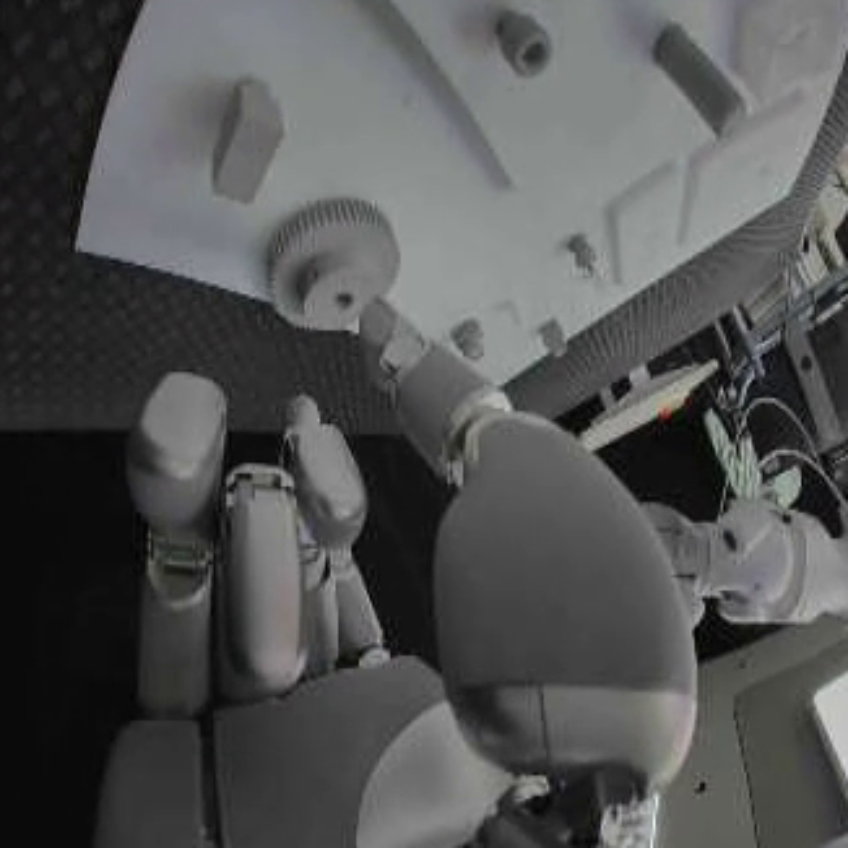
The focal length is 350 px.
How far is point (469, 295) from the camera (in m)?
0.213
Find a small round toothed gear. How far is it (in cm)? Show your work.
Position in the image: (329, 258)
Edge pixels: (279, 313), (380, 212)
Size in the image = √((380 − 279)² + (313 − 212)²) = 143 px
Physical size ≈ 5.7 cm
Distance = focal length × physical size / size in the image = 350 × 5.7 / 143 = 14.0 cm
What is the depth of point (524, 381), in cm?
42.7
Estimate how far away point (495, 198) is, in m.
0.146
